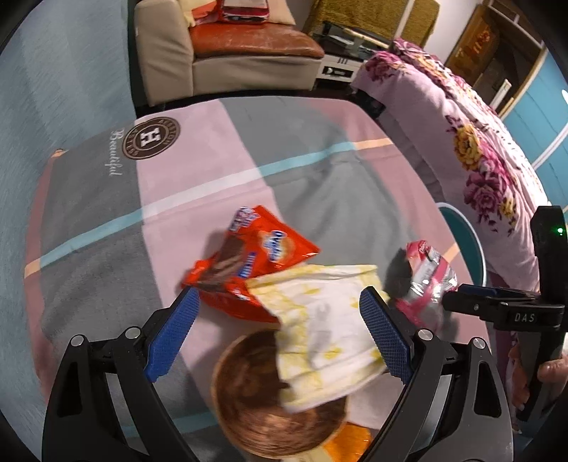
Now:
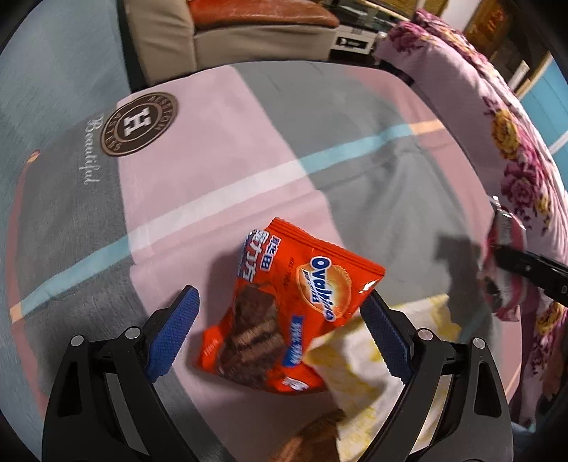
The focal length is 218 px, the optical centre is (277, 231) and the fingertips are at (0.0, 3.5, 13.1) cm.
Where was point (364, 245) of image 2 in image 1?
[298, 222]
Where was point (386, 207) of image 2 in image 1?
[318, 199]
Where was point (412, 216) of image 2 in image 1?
[342, 207]
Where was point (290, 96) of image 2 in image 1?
[259, 124]
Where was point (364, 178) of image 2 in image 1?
[303, 179]
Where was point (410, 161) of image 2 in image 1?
[347, 168]
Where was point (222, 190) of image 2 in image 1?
[204, 184]
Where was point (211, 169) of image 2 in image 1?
[198, 171]
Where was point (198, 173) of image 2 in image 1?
[191, 173]
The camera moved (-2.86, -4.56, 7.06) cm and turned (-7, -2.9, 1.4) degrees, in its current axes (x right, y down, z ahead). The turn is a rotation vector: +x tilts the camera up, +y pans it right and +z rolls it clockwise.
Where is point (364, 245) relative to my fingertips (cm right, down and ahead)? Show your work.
In image 1: (298, 222)
Lens distortion: too large to triangulate
Estimated depth ≈ 14.2 cm
Right of the camera ≈ 6.0 cm
Down from the camera ≈ 1.0 cm
Offset = (right, down, depth) − fingertips = (6.0, 1.0, 14.2) − (0.0, 3.5, 13.1) = (6.0, -2.5, 1.1) cm
If I closed now, would that point be between the fingertips? no
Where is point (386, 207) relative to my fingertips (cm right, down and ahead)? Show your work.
In image 1: (318, 199)
Lens distortion: too large to triangulate
Estimated depth ≈ 15.4 cm
Right of the camera ≈ 8.4 cm
Down from the camera ≈ -1.9 cm
Offset = (right, down, depth) − fingertips = (8.4, -1.9, 15.4) − (0.0, 3.5, 13.1) = (8.4, -5.4, 2.3) cm
If I closed now, would that point be between the fingertips? no
